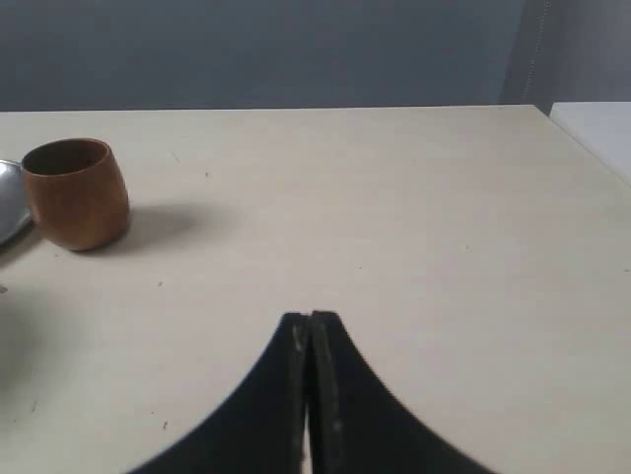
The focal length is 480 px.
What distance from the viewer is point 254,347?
33.1 cm

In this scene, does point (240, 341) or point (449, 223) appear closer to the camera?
point (240, 341)

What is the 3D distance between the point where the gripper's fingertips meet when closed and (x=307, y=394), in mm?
28

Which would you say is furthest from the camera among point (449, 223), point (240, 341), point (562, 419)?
point (449, 223)

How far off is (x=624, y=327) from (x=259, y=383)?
0.35 m

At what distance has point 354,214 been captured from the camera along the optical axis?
1.516ft

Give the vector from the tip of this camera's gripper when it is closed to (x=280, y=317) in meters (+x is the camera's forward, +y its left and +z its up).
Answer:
(0.231, 0.024, -0.040)

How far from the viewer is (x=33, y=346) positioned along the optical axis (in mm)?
331

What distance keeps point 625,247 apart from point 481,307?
0.16 meters

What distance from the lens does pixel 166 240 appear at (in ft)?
1.40

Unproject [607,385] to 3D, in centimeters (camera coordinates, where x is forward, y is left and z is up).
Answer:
(30.8, -18.4, -10.6)

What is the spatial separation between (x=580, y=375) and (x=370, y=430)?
11.85 inches

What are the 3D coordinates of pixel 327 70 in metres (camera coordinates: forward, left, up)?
(0.886, -0.025, 0.267)

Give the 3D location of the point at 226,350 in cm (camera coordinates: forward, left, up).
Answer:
(32.8, 5.9, -8.9)

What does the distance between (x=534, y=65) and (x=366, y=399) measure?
1010 mm

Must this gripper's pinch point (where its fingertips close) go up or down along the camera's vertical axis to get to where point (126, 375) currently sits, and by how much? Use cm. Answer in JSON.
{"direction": "down", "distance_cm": 6.9}

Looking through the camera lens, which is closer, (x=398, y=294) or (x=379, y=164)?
(x=398, y=294)

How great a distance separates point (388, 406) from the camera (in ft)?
0.25

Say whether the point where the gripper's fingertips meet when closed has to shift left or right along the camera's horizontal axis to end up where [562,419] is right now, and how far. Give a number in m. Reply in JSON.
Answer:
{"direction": "right", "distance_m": 0.146}

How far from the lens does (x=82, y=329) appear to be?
0.34 meters

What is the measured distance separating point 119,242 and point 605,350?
383 mm

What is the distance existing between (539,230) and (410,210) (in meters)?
0.12

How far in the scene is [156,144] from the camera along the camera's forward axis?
22.78 inches

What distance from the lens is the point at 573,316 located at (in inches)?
14.03

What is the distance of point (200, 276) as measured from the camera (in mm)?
388

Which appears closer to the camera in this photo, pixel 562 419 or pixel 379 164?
pixel 562 419

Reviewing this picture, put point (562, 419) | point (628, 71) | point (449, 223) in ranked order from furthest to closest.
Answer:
point (628, 71) > point (449, 223) > point (562, 419)
